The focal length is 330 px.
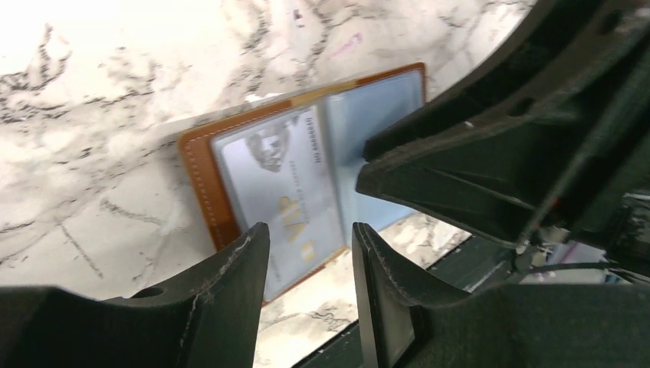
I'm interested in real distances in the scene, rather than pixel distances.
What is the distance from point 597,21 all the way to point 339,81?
111 mm

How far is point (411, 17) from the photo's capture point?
20.2 centimetres

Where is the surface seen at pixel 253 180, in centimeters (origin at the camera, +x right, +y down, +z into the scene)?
(-3.6, -0.4, 15.7)

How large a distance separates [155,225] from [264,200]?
0.164 feet

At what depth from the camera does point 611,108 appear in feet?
0.352

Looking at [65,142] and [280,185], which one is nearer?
[65,142]

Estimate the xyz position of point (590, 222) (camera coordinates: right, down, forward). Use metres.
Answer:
(0.108, 0.014, 0.135)

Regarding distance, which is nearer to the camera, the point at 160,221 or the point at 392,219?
the point at 160,221

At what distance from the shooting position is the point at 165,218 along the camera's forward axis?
15.0cm

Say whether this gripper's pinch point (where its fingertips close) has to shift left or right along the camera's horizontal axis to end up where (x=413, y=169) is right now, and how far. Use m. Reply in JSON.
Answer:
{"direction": "right", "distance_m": 0.047}

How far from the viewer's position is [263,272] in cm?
13.6

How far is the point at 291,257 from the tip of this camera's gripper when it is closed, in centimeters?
4.0

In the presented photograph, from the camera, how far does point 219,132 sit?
0.471 feet

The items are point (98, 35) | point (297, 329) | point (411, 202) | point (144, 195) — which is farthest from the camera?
point (297, 329)

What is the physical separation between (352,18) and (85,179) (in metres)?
0.148

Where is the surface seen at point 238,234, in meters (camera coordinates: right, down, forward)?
(-0.044, 0.023, 0.161)

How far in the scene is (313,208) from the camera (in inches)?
7.27

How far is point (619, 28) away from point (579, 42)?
13 millimetres

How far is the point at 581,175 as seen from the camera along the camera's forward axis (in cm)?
13.5

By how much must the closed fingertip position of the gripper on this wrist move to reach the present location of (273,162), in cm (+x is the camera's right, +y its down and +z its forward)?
(-2.0, -3.1, 1.2)

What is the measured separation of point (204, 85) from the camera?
0.144m

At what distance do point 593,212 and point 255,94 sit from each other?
6.05 inches

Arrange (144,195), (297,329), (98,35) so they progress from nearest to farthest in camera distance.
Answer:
(98,35), (144,195), (297,329)

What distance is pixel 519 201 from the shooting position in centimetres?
14.0

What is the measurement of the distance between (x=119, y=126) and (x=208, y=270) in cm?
7.9

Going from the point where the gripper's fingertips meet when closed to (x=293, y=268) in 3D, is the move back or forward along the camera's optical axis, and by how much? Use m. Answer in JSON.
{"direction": "forward", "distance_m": 0.037}

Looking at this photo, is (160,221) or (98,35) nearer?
(98,35)
